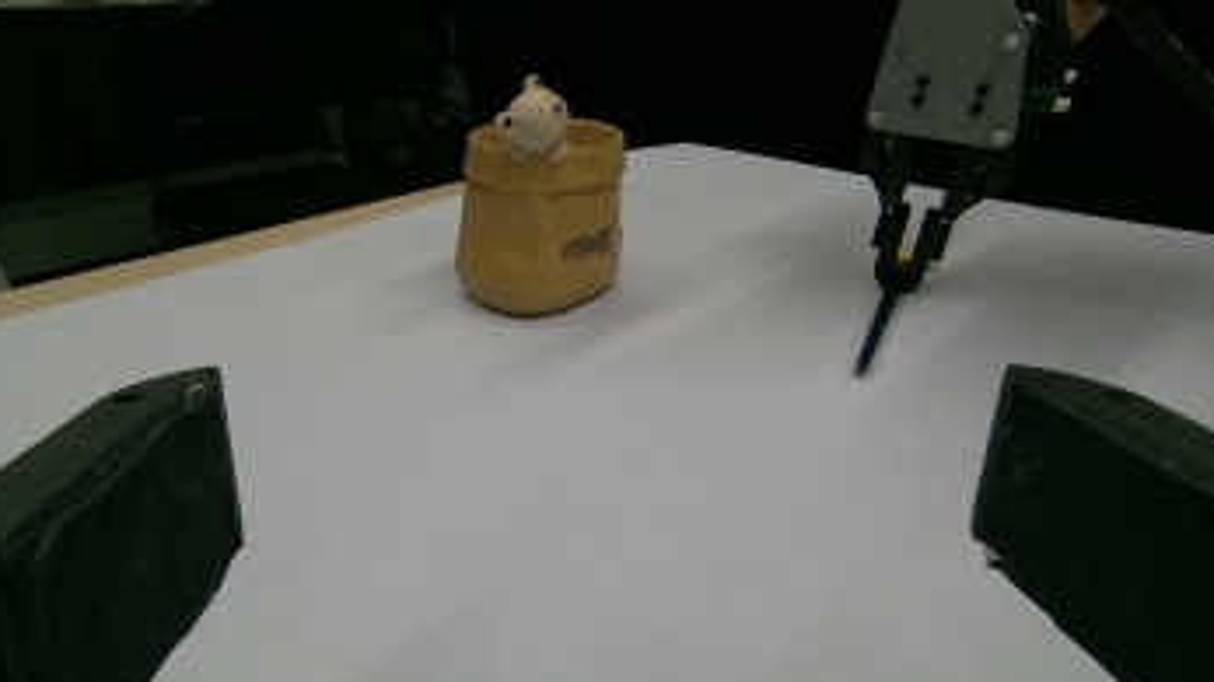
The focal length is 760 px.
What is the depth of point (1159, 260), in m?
0.440
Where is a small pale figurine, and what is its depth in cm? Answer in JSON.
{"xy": [533, 117], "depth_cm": 31.5}
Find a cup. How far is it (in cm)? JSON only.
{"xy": [544, 218], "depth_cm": 34.2}
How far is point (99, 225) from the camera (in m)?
1.517
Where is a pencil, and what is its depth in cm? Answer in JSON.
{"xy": [876, 330], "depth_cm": 35.2}
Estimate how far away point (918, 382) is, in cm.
31.4
